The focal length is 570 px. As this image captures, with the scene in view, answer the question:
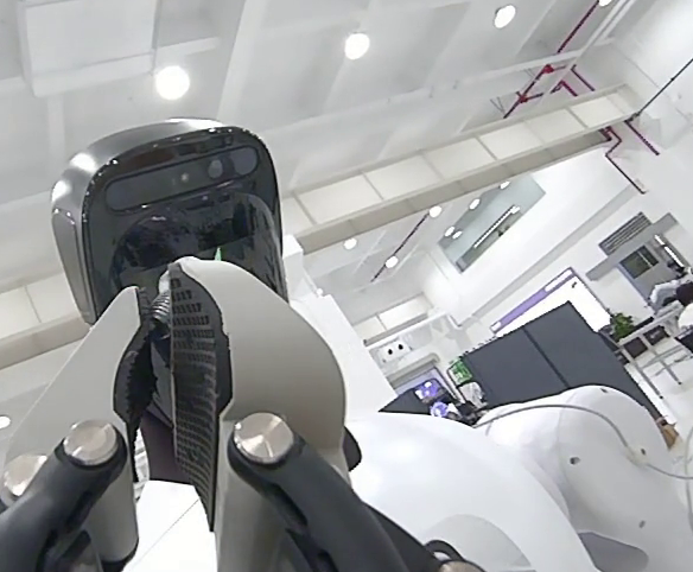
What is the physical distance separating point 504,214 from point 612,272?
135.8 cm

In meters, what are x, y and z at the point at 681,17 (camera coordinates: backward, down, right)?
(-7.335, -3.092, 3.794)

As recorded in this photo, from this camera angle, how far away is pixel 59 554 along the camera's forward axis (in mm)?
67

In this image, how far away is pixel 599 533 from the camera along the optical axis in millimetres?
473

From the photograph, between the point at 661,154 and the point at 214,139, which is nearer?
the point at 214,139

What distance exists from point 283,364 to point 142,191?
0.919ft

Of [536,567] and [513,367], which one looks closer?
[536,567]

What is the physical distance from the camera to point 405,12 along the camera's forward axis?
5320 mm

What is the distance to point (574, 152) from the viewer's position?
311.36 inches

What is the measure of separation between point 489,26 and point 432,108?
1.00 m

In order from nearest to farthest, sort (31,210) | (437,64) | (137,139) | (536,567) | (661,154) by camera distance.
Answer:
(536,567)
(137,139)
(31,210)
(437,64)
(661,154)

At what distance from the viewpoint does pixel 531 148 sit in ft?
24.66

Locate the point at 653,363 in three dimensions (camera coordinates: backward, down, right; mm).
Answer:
(-5810, 709, 2731)

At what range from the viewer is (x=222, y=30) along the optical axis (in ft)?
14.16

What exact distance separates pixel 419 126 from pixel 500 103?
4.380 feet

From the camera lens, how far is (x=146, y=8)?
3.71 metres

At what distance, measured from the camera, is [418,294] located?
24.185 feet

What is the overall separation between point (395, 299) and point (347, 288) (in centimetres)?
61.4

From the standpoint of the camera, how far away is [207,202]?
0.37 m

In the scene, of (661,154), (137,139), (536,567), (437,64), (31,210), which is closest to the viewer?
(536,567)

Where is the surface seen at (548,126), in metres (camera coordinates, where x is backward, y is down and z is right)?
(-7.849, -2.018, 2.453)

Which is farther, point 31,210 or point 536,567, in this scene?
point 31,210

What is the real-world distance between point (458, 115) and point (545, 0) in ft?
4.85
